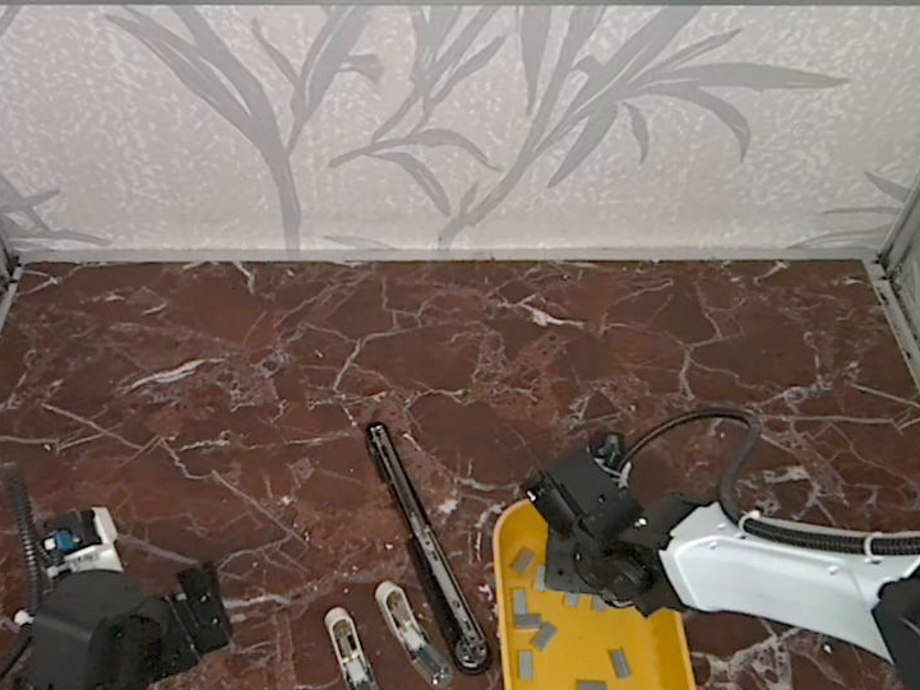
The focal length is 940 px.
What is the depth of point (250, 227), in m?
1.247
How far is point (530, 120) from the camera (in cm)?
113.2
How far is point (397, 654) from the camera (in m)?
0.890
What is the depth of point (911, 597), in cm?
48.4
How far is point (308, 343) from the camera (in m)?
1.152
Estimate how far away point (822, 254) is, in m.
1.280
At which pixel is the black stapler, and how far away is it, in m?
(440, 586), 0.917 m
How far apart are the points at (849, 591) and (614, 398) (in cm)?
57.4
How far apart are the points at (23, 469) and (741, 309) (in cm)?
88.0
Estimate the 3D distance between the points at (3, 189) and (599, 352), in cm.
76.9
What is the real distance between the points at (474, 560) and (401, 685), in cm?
14.9
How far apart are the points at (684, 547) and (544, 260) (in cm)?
65.0
